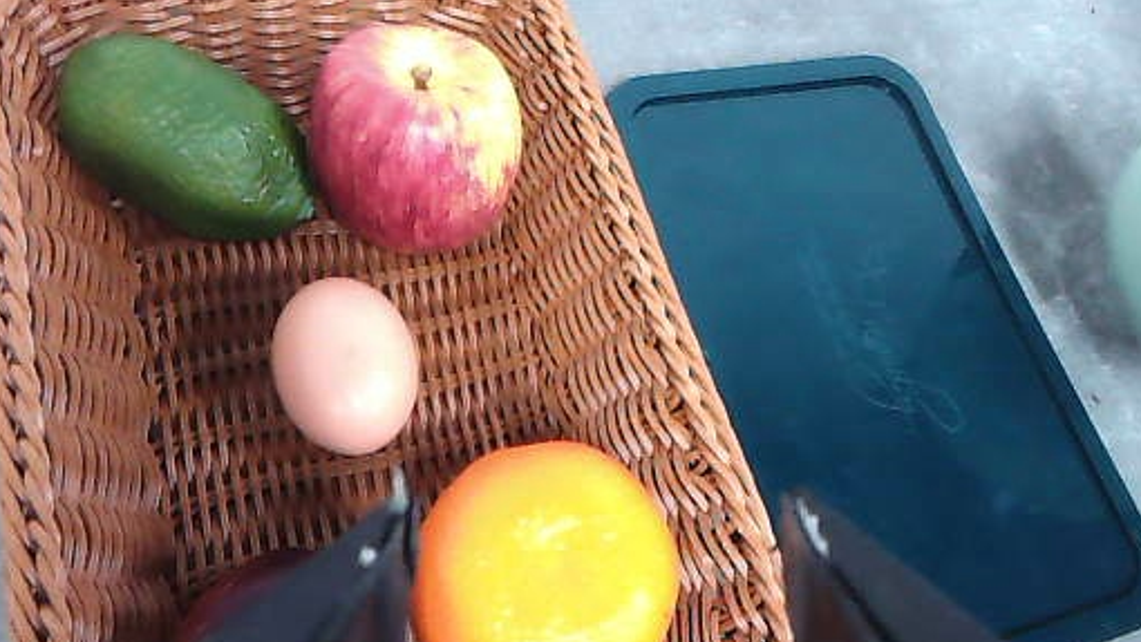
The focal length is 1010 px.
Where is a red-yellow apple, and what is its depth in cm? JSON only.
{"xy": [415, 137], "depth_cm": 31.6}
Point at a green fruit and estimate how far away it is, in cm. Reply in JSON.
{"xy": [162, 119], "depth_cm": 31.3}
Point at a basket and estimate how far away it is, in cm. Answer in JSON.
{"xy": [151, 459], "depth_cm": 31.3}
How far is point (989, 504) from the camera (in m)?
0.397
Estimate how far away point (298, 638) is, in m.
0.091
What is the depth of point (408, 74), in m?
0.327
